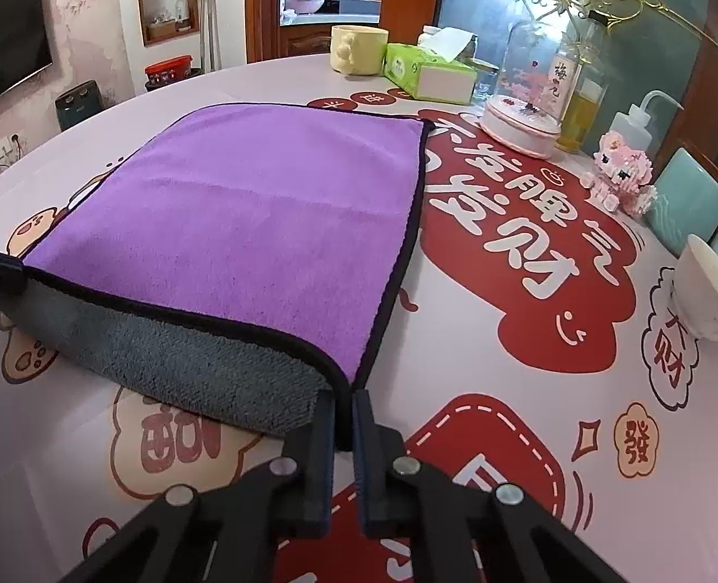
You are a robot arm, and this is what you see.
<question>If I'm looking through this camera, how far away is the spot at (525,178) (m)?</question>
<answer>Close to 0.312 metres.</answer>
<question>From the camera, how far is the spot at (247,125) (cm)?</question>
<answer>30.8 centimetres or so.</answer>
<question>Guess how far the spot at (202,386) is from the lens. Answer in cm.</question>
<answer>Depth: 12.9 centimetres.</answer>
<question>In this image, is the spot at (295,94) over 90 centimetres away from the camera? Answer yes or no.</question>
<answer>no</answer>
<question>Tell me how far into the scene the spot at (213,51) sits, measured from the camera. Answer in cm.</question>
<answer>Looks like 121.4 centimetres.</answer>
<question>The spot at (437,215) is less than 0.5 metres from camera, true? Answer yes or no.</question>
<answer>yes</answer>
